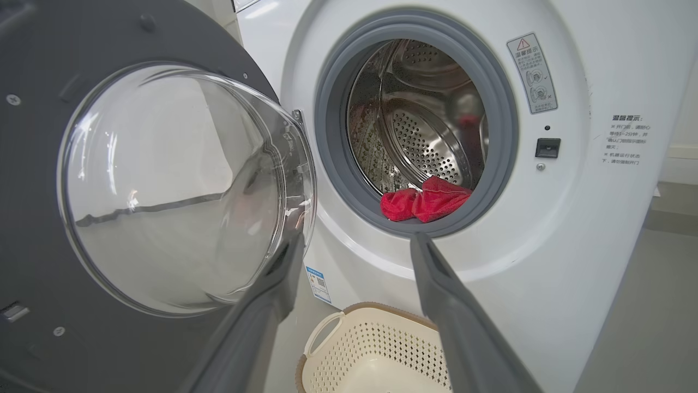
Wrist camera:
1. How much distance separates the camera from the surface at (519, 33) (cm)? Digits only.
26.5
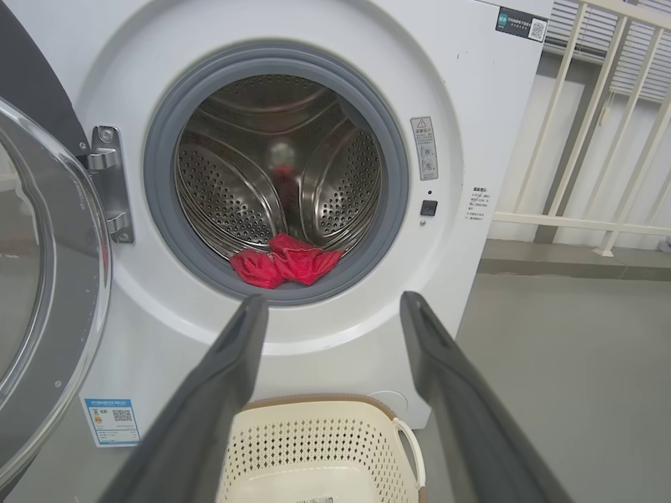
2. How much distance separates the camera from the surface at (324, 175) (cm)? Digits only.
77.7
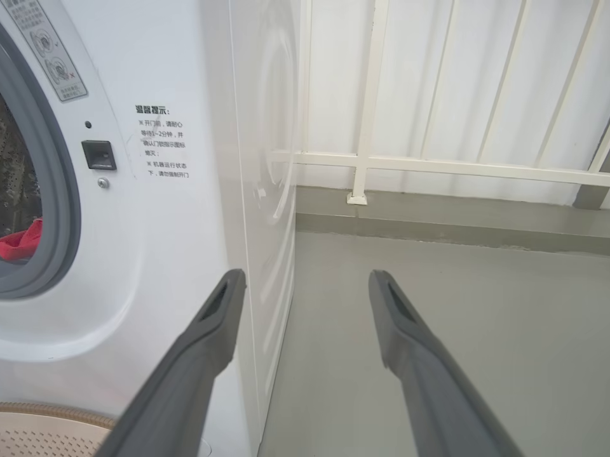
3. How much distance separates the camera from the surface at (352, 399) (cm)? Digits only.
53.6
